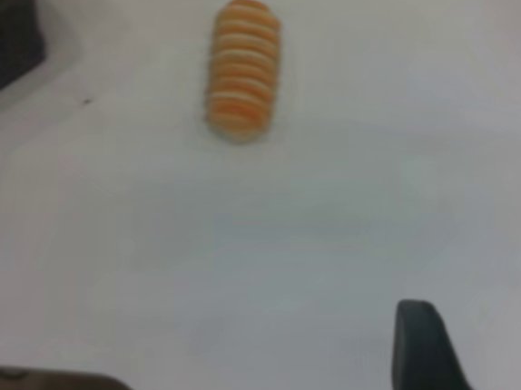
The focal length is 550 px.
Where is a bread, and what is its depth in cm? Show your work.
Pixel: (242, 69)
Edge pixels: (208, 67), (278, 74)
Span in the image = sqrt((278 - 208)^2 + (74 - 67)^2) = 70 px
Actual span ≈ 6.2 cm
Depth = focal length * actual span / span in the image = 550 * 6.2 / 70 = 48.7 cm
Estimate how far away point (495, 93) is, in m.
0.516
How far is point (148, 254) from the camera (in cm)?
44.9
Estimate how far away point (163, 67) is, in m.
0.535
